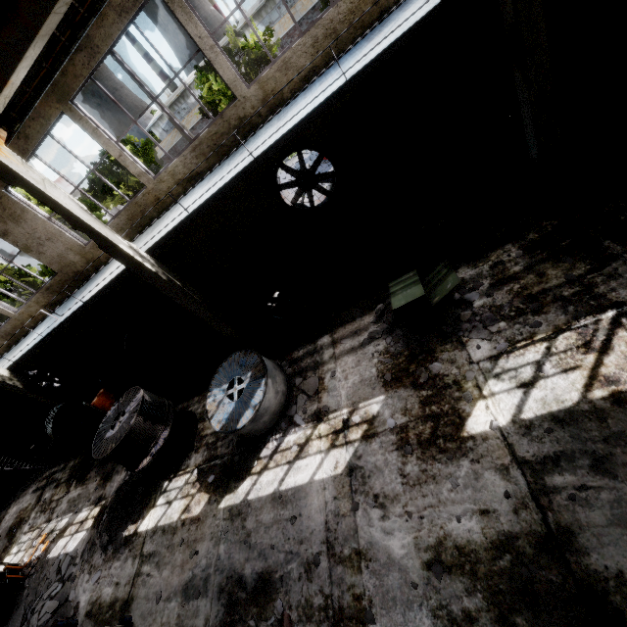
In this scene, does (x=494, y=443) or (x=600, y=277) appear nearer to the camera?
(x=494, y=443)

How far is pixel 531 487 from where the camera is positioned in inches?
169

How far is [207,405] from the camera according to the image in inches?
320

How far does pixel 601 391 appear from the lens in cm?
443

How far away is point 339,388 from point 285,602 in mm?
3854

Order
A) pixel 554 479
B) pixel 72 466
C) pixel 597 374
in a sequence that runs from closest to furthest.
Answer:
pixel 554 479, pixel 597 374, pixel 72 466

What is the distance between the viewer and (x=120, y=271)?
9.51 metres

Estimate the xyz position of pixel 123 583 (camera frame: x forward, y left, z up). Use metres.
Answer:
(7.72, 4.67, -6.65)

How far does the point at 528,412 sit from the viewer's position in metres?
4.79

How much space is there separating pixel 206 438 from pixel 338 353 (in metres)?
4.70

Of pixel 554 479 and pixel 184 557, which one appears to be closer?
pixel 554 479

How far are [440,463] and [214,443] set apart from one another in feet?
20.2

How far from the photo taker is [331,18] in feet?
24.9

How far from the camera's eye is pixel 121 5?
727 cm

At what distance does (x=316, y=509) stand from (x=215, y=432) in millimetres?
4226

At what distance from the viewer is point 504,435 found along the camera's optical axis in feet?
15.8

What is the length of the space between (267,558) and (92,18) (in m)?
12.4

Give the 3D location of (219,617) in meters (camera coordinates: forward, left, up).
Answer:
(5.81, 1.73, -5.64)

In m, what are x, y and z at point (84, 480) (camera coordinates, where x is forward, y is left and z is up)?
(11.94, 8.71, -6.36)

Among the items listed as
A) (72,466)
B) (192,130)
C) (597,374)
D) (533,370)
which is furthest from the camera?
(192,130)

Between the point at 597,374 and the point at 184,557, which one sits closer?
the point at 597,374

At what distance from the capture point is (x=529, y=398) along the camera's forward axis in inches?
193

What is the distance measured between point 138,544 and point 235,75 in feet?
41.3
